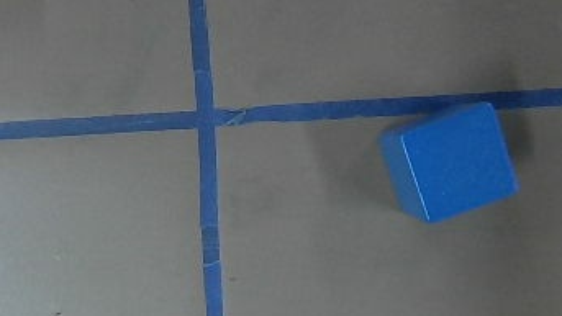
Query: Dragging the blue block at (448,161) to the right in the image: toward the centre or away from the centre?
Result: Away from the centre
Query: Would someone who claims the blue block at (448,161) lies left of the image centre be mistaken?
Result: Yes
